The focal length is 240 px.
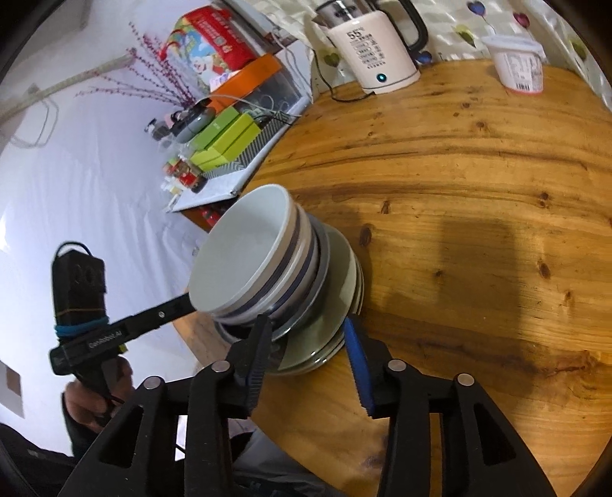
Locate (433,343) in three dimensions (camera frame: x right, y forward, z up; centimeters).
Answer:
(9.1, 14.3, -6.0)

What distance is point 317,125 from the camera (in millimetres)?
452

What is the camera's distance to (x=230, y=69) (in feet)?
1.718

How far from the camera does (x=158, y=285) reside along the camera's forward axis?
1.048 m

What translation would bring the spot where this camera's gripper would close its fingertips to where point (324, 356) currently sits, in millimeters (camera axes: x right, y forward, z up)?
(13, 36, -36)

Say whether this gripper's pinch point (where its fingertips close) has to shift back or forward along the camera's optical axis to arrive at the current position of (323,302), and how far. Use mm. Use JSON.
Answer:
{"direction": "forward", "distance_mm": 51}

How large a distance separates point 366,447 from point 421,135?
345mm

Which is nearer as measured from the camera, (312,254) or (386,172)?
(312,254)

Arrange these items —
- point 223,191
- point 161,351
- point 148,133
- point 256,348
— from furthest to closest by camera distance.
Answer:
point 161,351, point 148,133, point 223,191, point 256,348

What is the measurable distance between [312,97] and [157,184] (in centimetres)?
85.4

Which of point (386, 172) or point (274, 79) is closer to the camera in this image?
point (386, 172)

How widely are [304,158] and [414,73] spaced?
311 mm

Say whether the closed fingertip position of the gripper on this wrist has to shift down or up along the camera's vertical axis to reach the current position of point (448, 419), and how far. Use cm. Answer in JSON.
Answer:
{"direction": "down", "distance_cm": 1.9}

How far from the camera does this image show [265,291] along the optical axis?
0.139m

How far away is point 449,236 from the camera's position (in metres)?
0.174

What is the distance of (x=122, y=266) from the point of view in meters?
0.893

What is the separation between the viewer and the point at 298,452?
15.0 centimetres

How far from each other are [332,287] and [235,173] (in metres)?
0.529

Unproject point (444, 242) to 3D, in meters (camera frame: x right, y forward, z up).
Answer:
(0.118, 0.175, 0.015)

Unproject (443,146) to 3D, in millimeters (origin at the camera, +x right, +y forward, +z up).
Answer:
(166, 223, 135)

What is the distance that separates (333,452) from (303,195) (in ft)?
1.031

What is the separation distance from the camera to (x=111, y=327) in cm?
12.8

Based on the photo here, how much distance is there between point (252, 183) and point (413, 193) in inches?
13.78

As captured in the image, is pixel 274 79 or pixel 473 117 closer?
pixel 473 117

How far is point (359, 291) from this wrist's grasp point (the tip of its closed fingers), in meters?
0.064

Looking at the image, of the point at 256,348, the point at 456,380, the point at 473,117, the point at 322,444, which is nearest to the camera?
the point at 456,380

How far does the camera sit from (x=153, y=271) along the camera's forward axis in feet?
3.346
